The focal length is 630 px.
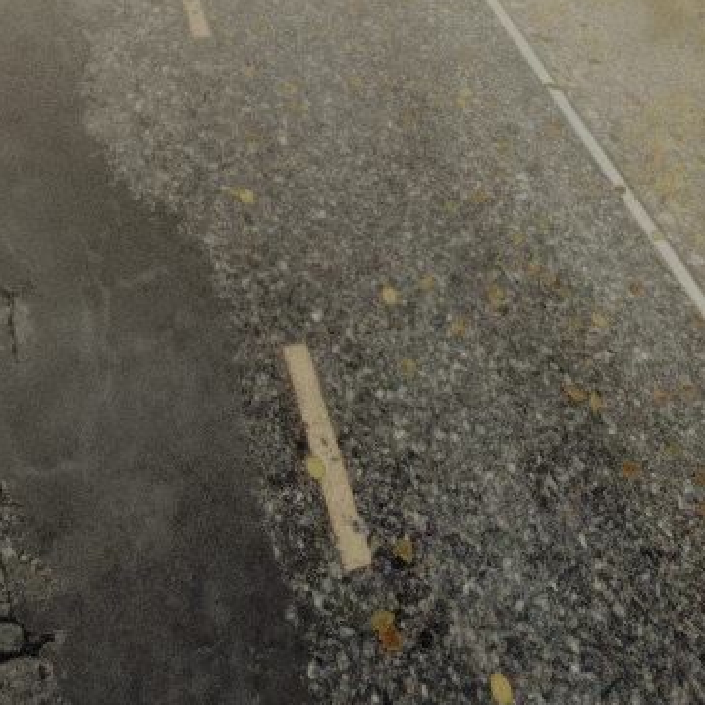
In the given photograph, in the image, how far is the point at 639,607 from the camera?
419 cm

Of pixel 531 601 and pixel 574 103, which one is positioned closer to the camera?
pixel 531 601

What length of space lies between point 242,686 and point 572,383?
2979 mm

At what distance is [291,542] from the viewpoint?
395 centimetres

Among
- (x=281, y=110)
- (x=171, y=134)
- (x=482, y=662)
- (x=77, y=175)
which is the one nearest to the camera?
(x=482, y=662)

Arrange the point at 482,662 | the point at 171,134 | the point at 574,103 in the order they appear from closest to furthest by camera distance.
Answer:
the point at 482,662 < the point at 171,134 < the point at 574,103

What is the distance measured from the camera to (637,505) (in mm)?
4507

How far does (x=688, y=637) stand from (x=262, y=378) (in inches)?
122

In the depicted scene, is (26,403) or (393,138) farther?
(393,138)

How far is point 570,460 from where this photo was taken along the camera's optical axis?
455cm

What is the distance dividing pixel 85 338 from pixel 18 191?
1.46 metres

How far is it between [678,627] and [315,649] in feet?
7.41

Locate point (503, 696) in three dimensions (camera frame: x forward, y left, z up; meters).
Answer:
(3.80, -0.83, -1.86)

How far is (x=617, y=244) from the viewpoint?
5658 millimetres

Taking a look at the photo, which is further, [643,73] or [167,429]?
[643,73]

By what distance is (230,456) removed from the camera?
4106mm

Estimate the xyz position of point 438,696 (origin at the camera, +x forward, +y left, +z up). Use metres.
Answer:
(3.75, -0.47, -1.84)

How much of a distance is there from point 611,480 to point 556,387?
2.34 feet

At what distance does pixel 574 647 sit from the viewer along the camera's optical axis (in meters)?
4.01

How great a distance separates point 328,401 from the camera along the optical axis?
14.4 feet

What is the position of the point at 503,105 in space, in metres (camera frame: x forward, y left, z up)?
(6.25, -1.57, 2.59)

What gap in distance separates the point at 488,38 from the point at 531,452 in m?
4.84

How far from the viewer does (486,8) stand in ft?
23.2
